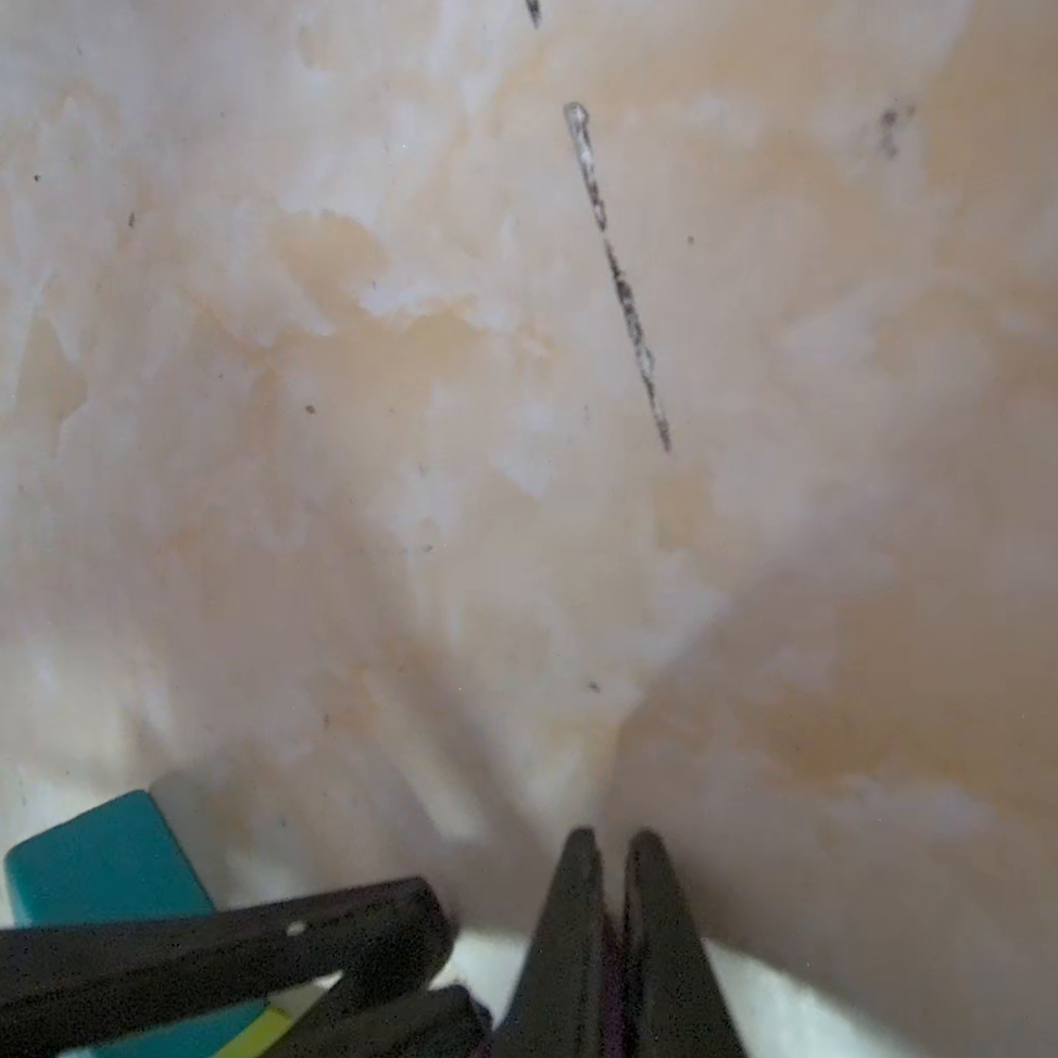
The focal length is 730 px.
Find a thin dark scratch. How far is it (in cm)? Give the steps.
Pixel: (578, 112)
Opposite edges: (573, 103), (667, 451)
Size in the image = sqrt((667 - 573)^2 + (451 - 103)^2) = 360 px
Physical size ≈ 4.3 cm
Distance = focal length * physical size / size in the image = 730 * 4.3 / 360 = 8.7 cm
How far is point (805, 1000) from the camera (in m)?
0.09
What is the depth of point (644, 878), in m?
0.09
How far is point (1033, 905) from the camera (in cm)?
7.5
